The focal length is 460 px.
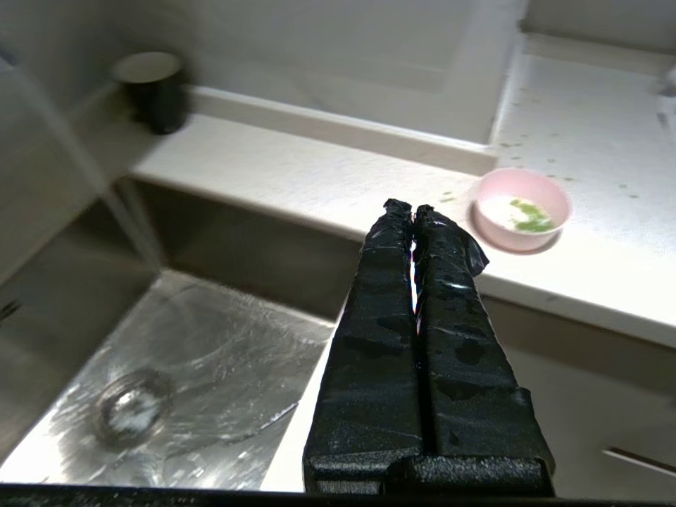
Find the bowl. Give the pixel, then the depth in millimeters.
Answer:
(522, 208), 605 millimeters

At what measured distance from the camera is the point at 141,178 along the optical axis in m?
0.687

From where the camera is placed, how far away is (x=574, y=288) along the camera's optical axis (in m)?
0.518

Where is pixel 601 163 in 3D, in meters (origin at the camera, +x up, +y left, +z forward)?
(0.136, -0.395, 0.664)

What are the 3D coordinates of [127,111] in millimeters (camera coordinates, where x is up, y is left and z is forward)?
(231, 342, 770)

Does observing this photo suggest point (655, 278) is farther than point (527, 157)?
No

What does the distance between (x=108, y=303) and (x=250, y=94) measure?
39.0 cm

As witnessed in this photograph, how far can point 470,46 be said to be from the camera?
0.540 meters

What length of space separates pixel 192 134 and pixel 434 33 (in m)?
0.395

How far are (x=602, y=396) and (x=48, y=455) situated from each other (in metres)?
0.775

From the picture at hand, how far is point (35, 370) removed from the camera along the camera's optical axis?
63.3 centimetres

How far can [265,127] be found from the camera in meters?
0.734

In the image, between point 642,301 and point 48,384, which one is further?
point 48,384

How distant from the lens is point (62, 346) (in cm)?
66.5

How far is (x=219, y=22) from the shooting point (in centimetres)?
65.2

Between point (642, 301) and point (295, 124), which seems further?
point (295, 124)

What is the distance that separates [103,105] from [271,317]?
42.4 cm

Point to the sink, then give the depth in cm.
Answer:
(146, 393), 68.5 cm

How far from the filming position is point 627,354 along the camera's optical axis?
547 millimetres
